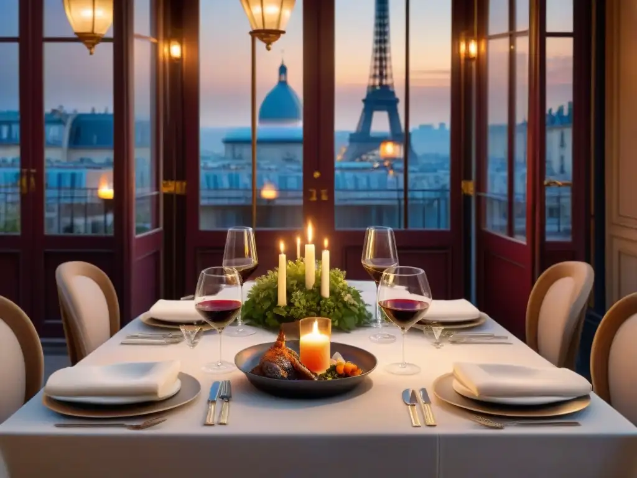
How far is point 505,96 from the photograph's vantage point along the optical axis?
399 centimetres

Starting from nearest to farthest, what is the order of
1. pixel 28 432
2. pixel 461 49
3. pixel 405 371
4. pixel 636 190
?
pixel 28 432, pixel 405 371, pixel 636 190, pixel 461 49

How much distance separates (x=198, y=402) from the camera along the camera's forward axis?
1.41m

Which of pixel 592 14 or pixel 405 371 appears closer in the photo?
pixel 405 371

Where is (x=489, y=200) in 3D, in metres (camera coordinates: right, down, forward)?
(0.95, -0.21, 4.25)

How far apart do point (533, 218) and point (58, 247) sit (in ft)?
8.35

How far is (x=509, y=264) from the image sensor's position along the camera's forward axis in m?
3.96

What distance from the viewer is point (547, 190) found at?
3744mm

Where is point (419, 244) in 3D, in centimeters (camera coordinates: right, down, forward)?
(59, 3, 451)

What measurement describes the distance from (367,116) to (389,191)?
1.50 feet

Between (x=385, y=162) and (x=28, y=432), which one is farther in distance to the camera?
(x=385, y=162)

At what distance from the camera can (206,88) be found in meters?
4.50

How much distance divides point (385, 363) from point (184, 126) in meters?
3.08

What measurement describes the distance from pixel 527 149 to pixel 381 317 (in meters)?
1.77

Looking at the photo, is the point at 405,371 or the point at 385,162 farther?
the point at 385,162

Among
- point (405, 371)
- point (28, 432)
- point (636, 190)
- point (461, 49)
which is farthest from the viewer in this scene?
point (461, 49)

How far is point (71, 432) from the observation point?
1234mm

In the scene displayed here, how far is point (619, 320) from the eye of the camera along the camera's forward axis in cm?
185

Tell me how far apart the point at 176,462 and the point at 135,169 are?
3.15m

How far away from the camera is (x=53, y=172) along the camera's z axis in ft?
14.1

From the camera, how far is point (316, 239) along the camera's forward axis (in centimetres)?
445

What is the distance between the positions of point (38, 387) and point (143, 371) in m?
0.49

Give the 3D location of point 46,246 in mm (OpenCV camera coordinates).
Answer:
(-1510, 43, 4273)
